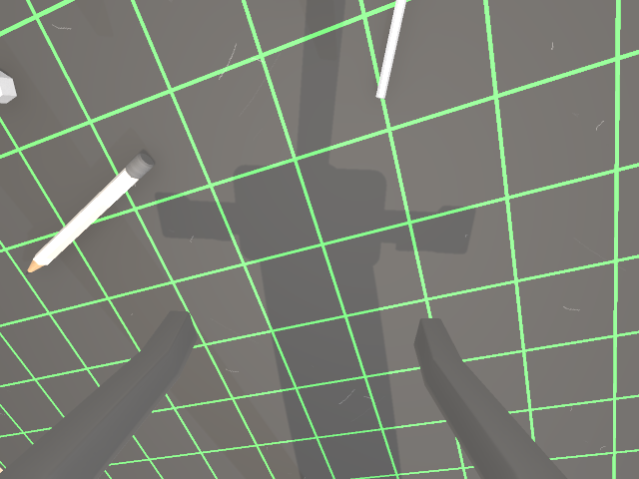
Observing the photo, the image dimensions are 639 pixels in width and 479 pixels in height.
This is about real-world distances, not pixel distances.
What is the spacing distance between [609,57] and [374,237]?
14.6cm

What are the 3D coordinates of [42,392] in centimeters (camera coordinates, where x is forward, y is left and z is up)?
(27.7, 24.8, -13.7)

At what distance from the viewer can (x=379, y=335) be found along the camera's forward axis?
0.222m

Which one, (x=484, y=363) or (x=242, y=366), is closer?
(x=484, y=363)

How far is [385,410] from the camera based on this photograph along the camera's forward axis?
246mm

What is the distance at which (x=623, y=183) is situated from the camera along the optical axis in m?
0.171

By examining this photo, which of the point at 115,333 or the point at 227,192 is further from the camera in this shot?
the point at 115,333

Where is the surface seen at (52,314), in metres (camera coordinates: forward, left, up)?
(0.243, 0.210, -0.059)

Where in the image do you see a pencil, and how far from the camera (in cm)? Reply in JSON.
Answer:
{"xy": [93, 211], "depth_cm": 19.7}

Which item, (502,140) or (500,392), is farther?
(500,392)

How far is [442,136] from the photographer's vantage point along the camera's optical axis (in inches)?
6.74

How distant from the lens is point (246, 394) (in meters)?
0.254

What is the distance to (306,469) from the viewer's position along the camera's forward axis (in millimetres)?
280

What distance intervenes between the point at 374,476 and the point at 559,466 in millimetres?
150

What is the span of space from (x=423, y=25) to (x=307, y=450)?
321 mm

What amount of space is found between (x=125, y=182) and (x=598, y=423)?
37.3 centimetres

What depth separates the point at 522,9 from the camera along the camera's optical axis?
0.148 metres

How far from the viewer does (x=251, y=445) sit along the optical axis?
276 mm
